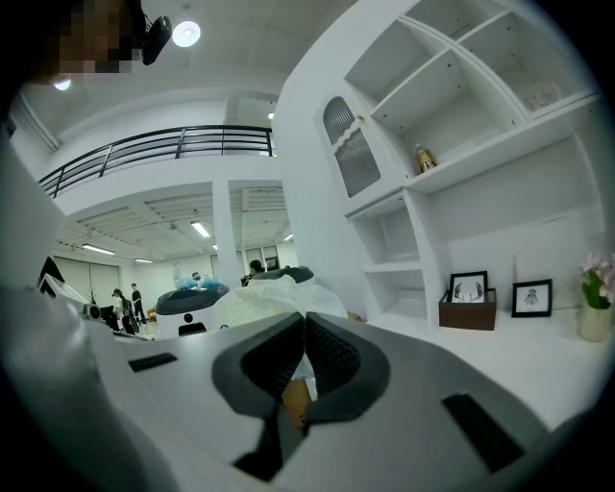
Operator: I want to know how far point 389,320 is from point 277,273. Measure in centimetres. Number only.
Robot: 78.8
Operator: I need to know which is nearer the camera, point 277,273 or point 343,185.
Robot: point 343,185
Operator: From the camera, how far is point 209,179, in centimetres? Number only.
Robot: 161.9
